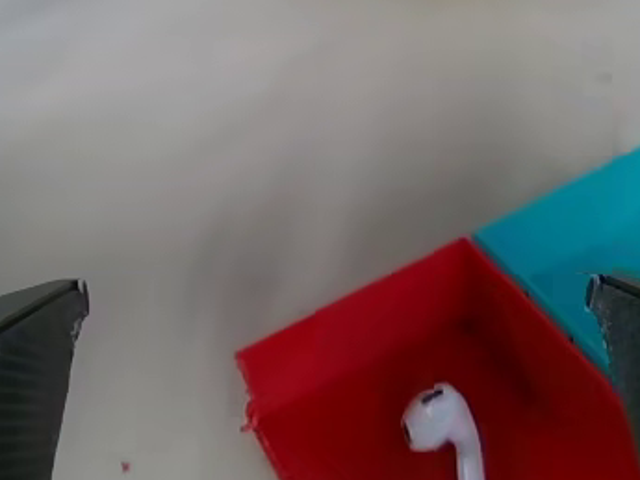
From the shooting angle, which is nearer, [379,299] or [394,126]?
[379,299]

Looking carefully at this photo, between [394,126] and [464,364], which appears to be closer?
[464,364]

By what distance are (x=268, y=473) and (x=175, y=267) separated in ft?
0.28

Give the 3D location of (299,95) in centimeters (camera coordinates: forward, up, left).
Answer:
(31.2, 6.2, 0.9)

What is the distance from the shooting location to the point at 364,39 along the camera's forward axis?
334mm

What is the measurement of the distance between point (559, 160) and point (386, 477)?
5.45 inches

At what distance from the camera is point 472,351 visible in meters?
0.21

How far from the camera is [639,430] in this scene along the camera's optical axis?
0.09m

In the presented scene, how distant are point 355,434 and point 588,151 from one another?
0.468 ft

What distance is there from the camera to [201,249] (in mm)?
257

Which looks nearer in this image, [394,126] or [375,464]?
[375,464]

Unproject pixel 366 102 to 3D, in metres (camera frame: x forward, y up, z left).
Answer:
(0.302, 0.057, -0.019)

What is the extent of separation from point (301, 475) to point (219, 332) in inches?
2.33

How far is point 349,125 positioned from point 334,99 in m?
0.02

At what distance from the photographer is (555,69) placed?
30.2 cm

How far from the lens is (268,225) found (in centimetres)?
26.0

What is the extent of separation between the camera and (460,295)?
0.677 feet

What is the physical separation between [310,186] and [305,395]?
0.314 ft

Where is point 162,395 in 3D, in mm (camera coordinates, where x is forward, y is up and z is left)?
(216, -47, 47)

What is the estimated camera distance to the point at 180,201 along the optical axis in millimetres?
276

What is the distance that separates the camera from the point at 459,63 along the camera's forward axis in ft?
1.02
